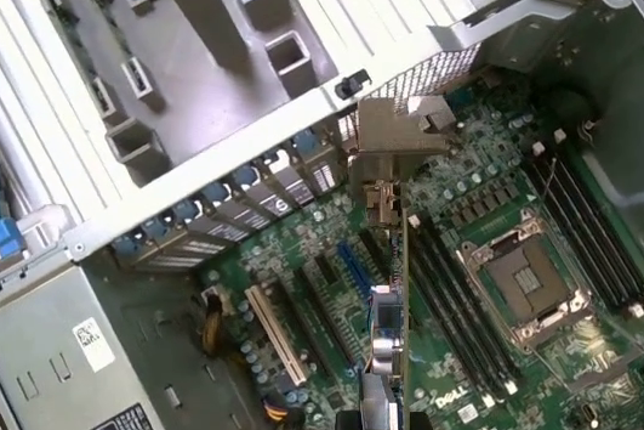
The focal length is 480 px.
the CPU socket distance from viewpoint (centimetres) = 38.3
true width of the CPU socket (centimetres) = 7.2
